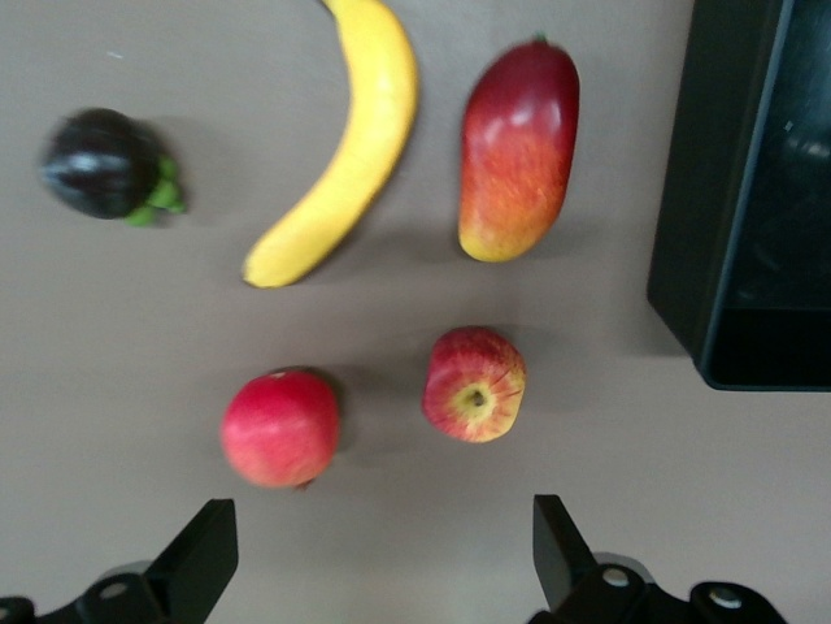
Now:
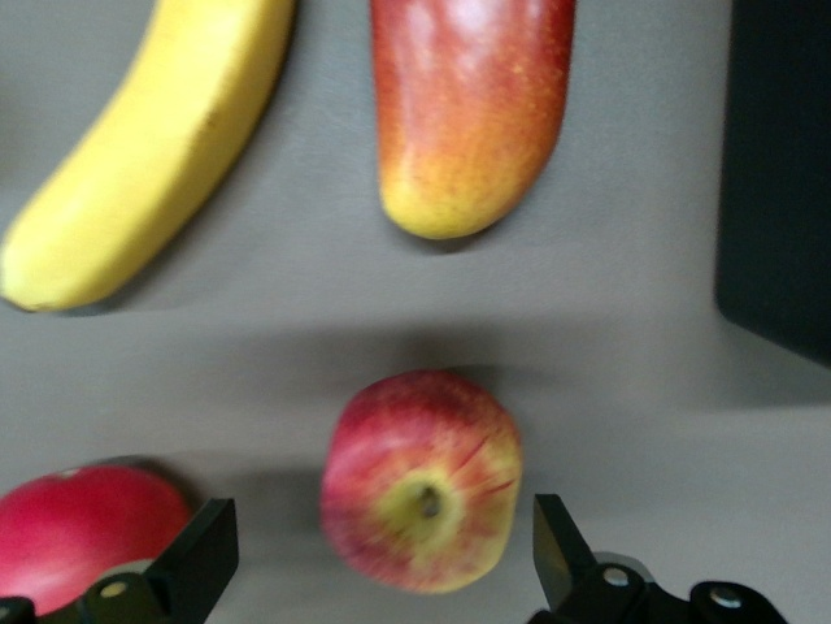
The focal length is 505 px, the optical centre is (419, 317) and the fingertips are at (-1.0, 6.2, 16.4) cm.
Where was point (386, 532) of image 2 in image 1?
[456, 412]
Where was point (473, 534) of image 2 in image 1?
[498, 415]
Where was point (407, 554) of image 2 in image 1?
[465, 423]
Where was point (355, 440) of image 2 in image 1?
[443, 367]
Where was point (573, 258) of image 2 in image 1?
[565, 266]
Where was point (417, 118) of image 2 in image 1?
[485, 209]
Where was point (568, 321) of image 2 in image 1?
[558, 301]
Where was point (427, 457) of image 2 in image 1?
[479, 377]
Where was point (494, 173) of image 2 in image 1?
[523, 238]
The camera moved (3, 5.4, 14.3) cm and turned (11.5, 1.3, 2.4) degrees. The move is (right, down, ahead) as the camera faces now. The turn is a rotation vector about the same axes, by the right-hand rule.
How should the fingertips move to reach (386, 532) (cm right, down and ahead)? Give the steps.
Match in image 1: (456, 412)
Lens distortion: small
Corrected for the turn = (456, 412) rotated by (-11.5, -1.3, -2.4) degrees = (453, 521)
Shift in x = 453 - 386 = 67 px
Pixels from centre = 453 - 419 = 34 px
Depth = (focal length * move right - pixels from centre * move ahead) / shift = (505 * 3 - 34 * 14.3) / 67 = (1515 - 486.2) / 67 = 1028.8 / 67 = 15.4 cm
Right of the camera = (x - centre x) * depth / focal length = (386 - 419) * 15.4 / 505 = -1.0 cm
Down from the camera = (y - centre y) * depth / focal length = (532 - 317) * 15.4 / 505 = 6.6 cm
From the fingertips = (right, down, depth) - fingertips = (-1.0, 6.6, 15.4) - (-1.0, 6.2, 16.4) = (0.0, 0.4, -1.0) cm
Would closing now pinch that exact spot? yes
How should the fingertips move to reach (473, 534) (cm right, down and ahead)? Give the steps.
Match in image 1: (498, 415)
Lens distortion: small, but the shift is too small to rely on once the turn is undone
Estimated depth ~ 15.2 cm
Right of the camera = (x - centre x) * depth / focal length = (473 - 419) * 15.2 / 505 = 1.6 cm
Down from the camera = (y - centre y) * depth / focal length = (534 - 317) * 15.2 / 505 = 6.5 cm
From the fingertips = (right, down, depth) - fingertips = (1.6, 6.5, 15.2) - (-1.0, 6.2, 16.4) = (2.6, 0.3, -1.2) cm
Would closing now pinch that exact spot? maybe
